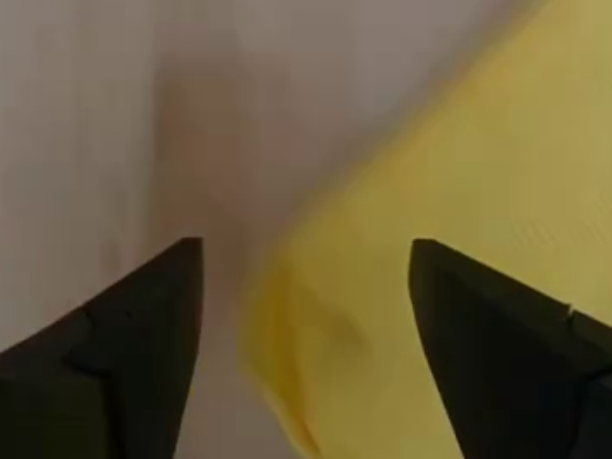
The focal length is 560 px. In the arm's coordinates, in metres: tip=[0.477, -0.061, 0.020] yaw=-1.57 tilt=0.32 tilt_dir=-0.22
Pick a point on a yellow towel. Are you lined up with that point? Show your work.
Yellow towel: pixel (600, 165)
Where the gripper would land: (309, 258)
Gap right in the picture ≈ 0.072 m
Gap up in the picture ≈ 0.020 m
Picture right, in the arm's axes = (cos(yaw), sin(yaw)) = (cos(-1.57), sin(-1.57)) = (0.001, -1.000)
Picture up, in the arm's axes = (-sin(yaw), cos(yaw)) = (1.000, 0.001)
Move = gap right × picture right + gap up × picture up = 0.072 × (0.001, -1.000) + 0.020 × (1.000, 0.001) = (0.020, -0.072) m
New position = tip + move = (0.477, -0.061) + (0.020, -0.072) = (0.497, -0.133) m
Length of the move = √(0.020² + (-0.072)²) = 0.075 m
Lined up (within 0.02 m)? 0.075 ≥ 0.02, so no
